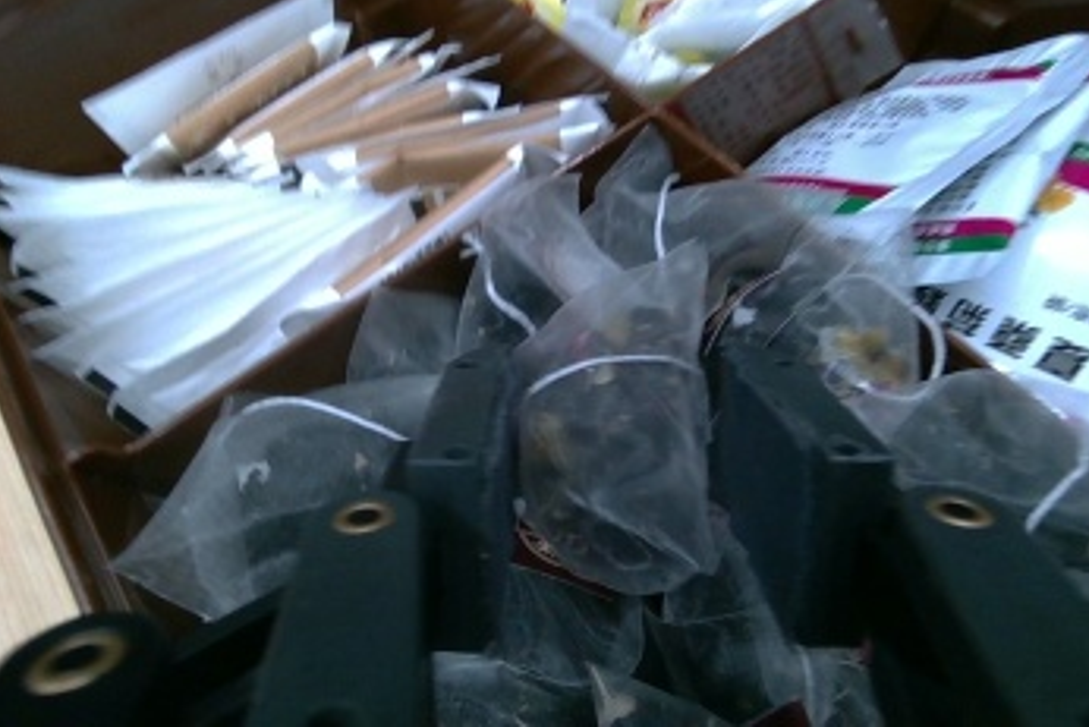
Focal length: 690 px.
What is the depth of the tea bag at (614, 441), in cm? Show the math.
Actual span ≈ 4.1 cm
Edges: (608, 282), (621, 590)
Span in the image = sqrt((621 - 608)^2 + (590 - 282)^2) = 308 px
Depth = focal length * actual span / span in the image = 690 * 4.1 / 308 = 9.2 cm
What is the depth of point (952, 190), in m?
0.134
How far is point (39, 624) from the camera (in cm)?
15.2
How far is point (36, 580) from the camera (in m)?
0.157
